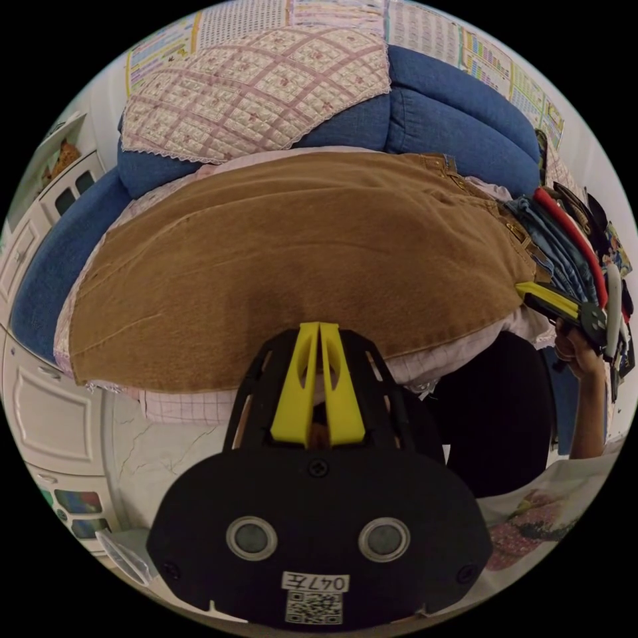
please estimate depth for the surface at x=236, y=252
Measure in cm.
14.9
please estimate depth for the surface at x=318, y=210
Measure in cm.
16.6
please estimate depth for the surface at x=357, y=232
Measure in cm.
16.2
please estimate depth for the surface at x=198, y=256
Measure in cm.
14.8
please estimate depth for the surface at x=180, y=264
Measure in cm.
14.6
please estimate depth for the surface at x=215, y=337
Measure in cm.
12.6
